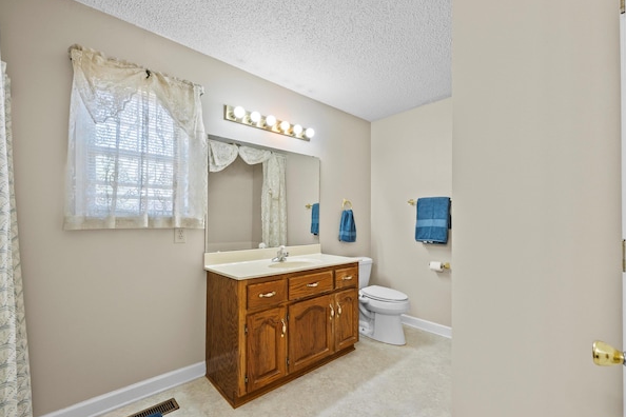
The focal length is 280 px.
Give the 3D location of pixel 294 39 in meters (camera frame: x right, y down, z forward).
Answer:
(-0.13, -1.17, 1.94)

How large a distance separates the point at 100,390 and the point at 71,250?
0.88 m

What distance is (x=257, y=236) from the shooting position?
8.02 feet

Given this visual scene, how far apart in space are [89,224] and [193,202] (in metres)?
0.62

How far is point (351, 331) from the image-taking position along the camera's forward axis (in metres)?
2.45

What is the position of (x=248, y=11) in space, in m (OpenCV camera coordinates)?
(-0.39, -1.19, 1.68)

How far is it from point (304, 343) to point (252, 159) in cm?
155

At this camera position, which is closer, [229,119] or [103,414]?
[103,414]

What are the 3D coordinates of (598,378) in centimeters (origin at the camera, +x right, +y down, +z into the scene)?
(64, 39, 65)

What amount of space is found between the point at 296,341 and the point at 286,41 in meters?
2.15

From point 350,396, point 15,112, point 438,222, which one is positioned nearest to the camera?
point 15,112

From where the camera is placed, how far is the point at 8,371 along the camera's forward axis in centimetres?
117

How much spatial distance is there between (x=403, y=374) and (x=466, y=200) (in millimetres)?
1786

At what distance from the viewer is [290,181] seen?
2708 mm

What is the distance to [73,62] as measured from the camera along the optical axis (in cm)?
157

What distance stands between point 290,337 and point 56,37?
2.34 metres

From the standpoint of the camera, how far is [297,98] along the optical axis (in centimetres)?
275

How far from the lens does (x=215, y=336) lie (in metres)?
1.95

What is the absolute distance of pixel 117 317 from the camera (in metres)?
1.71

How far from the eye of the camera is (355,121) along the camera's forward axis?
3407 mm

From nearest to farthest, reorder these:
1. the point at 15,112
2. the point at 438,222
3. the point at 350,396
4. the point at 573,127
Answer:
the point at 573,127 < the point at 15,112 < the point at 350,396 < the point at 438,222

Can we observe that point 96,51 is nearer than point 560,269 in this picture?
No
